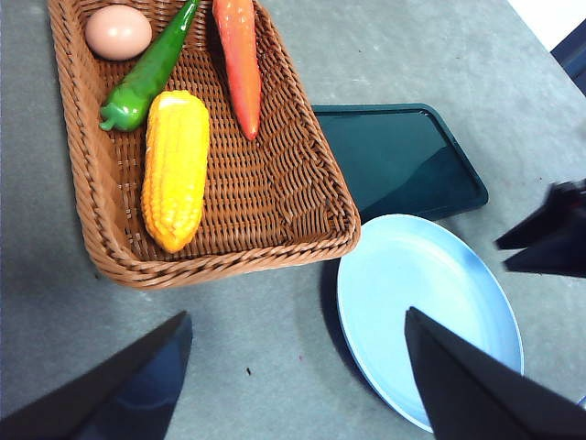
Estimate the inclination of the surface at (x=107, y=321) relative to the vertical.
~90°
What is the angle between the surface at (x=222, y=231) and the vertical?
~89°
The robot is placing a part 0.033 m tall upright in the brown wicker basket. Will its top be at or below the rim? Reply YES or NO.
YES
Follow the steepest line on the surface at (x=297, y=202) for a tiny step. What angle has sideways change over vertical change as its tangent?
~27°
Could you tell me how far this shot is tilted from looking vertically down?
~40°
